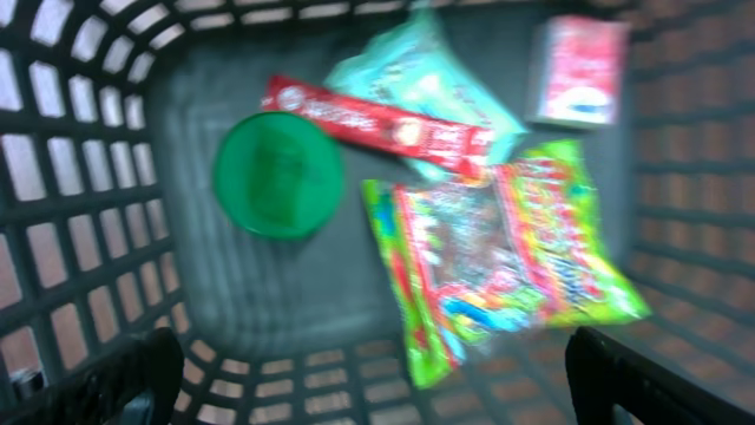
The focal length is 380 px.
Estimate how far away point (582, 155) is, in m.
0.307
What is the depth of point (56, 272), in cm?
15.5
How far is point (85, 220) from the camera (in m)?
0.177
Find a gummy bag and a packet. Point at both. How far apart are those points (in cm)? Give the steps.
Gummy bag: at (593, 296), depth ≈ 25.9 cm
Packet: at (399, 131), depth ≈ 25.8 cm
Offset across the image ≈ 17.4 cm
Depth offset = 25.9 - 25.8 = 0.1 cm
Total distance = √(offset across the image² + depth offset²) = √(17.4² + 0.1²) = 17.4 cm
